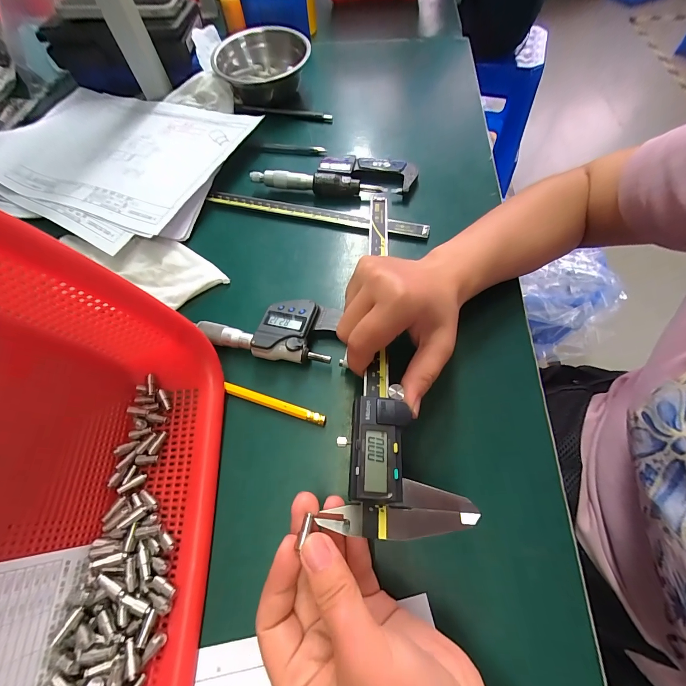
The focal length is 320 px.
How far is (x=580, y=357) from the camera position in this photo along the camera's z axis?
22.97 inches

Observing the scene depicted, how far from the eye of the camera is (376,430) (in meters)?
0.190

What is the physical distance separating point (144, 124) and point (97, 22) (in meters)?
0.098

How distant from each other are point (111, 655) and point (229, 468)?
111 millimetres

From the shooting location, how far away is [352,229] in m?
0.338

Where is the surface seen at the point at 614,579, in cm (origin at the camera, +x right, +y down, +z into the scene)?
(22.2, 19.4, 26.1)

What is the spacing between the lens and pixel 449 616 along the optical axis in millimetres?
192

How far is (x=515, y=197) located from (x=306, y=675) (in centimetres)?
36.2

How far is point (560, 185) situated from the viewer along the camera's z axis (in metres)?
0.281

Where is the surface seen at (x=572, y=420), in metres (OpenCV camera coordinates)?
(0.228, 0.077, 0.318)

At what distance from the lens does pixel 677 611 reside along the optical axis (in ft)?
0.600

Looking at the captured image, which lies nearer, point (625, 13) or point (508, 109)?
point (508, 109)

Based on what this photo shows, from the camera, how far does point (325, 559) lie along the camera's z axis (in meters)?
0.156

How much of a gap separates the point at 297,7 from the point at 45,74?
0.375m

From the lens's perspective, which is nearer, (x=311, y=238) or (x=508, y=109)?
(x=311, y=238)

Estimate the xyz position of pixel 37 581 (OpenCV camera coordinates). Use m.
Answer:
(-0.171, 0.133, 0.179)

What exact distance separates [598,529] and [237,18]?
2.465 ft

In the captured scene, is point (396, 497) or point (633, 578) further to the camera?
point (633, 578)

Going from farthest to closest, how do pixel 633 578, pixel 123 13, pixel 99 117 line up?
pixel 99 117 → pixel 123 13 → pixel 633 578

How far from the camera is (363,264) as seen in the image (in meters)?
0.226

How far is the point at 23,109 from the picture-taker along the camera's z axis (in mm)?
424

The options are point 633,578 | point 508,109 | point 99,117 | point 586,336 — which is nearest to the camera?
point 633,578

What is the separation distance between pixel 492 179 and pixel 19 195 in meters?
0.546
